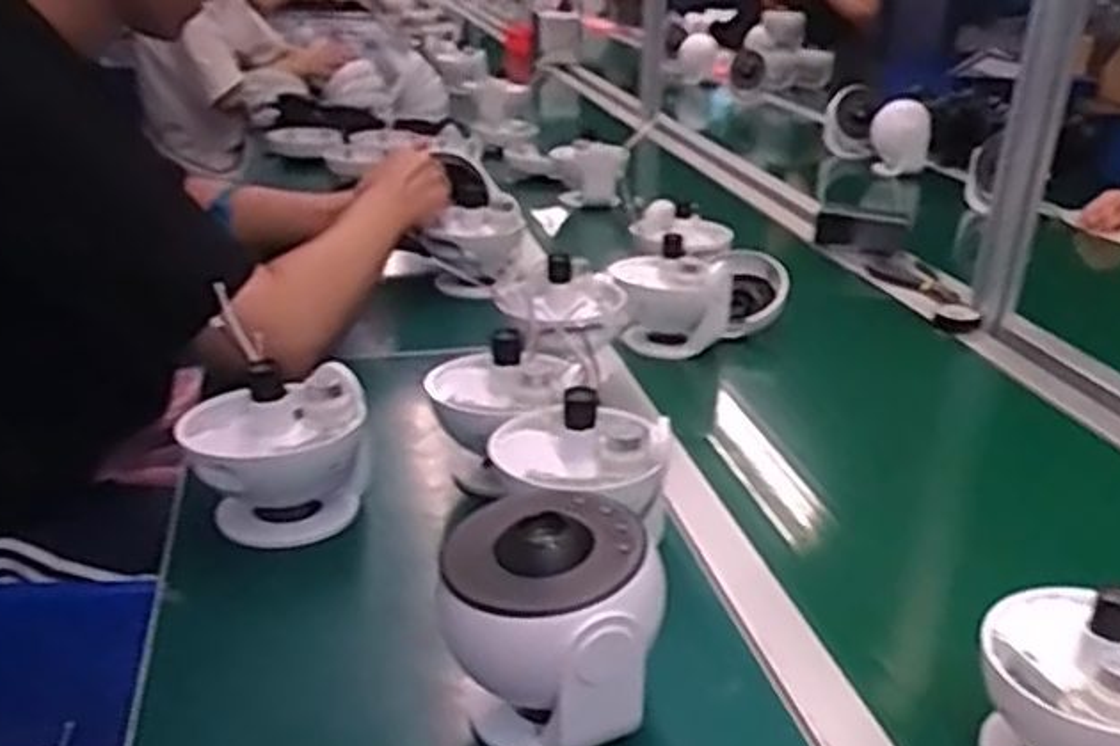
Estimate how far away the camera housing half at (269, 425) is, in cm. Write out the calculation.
Opposite edges: (223, 284), (223, 535)
True span ≈ 17.5 cm
Span in pixels = 535 − 284 = 251 px
Focal length ≈ 1010 px
Depth = focal length × true span / span in pixels = 1010 × 17.5 / 251 = 70.4 cm
